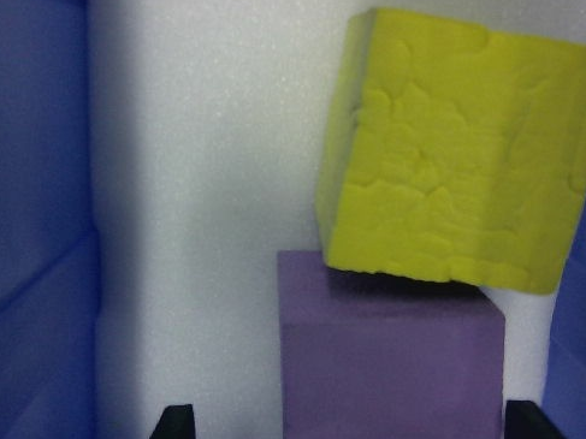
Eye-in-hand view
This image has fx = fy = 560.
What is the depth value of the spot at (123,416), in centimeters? 21.3 centimeters
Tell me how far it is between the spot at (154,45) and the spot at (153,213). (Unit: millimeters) 56 millimeters
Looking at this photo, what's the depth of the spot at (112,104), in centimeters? 18.3 centimeters
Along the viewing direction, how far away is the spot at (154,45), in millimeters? 179 millimeters
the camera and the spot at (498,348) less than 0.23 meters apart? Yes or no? Yes
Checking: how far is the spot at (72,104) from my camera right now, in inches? 6.8 inches
